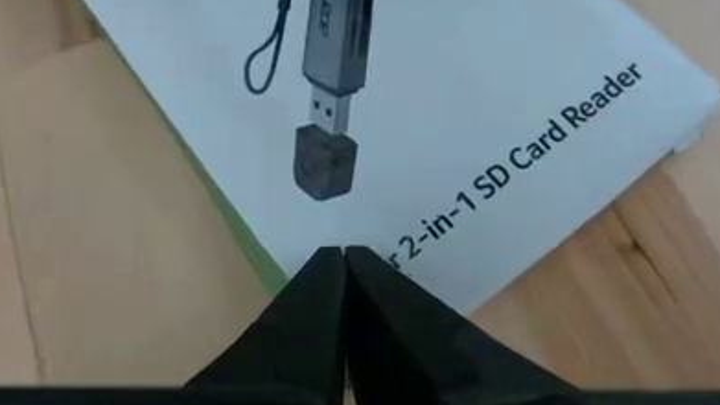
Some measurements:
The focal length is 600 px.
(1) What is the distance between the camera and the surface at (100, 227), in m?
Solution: 0.109 meters.
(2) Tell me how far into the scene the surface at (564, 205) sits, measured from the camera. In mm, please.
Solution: 101 millimeters.
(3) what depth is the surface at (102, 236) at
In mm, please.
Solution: 109 millimeters.
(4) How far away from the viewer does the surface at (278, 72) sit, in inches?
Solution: 4.7 inches.
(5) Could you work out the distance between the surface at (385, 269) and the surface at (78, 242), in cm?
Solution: 5.9 centimeters.
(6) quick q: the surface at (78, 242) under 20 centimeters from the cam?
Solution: Yes.
